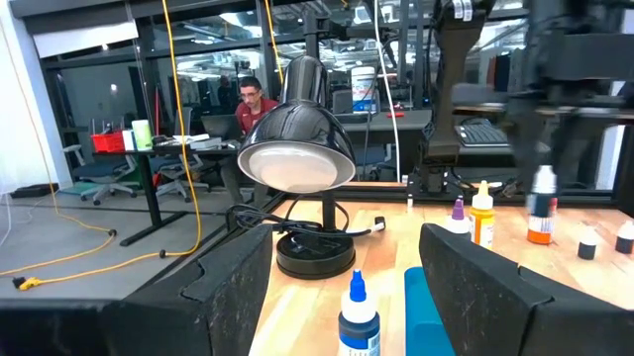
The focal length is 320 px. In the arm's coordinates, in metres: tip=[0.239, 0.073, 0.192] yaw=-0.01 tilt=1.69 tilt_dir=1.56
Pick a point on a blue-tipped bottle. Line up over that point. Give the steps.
Blue-tipped bottle: at (360, 335)
Spot straight below the gripper: below the image
Error right in the image ≈ 0.015 m
Error up in the image ≈ 0.120 m
Image right, in the arm's axes = (cos(yaw), sin(yaw)) = (cos(-0.01), sin(-0.01)) = (1.000, -0.010)
Image up, in the arm's axes = (-sin(yaw), cos(yaw)) = (0.010, 1.000)
Move = error right × image right + error up × image up = 0.015 × (1.000, -0.010) + 0.120 × (0.010, 1.000) = (0.016, 0.120) m
Goal = tip + move = (0.239, 0.073) + (0.016, 0.120) = (0.255, 0.193) m
Distance to move = √(0.016² + 0.120²) = 0.121 m
Already lined up (within 0.02 m)? 0.121 ≥ 0.02, so no
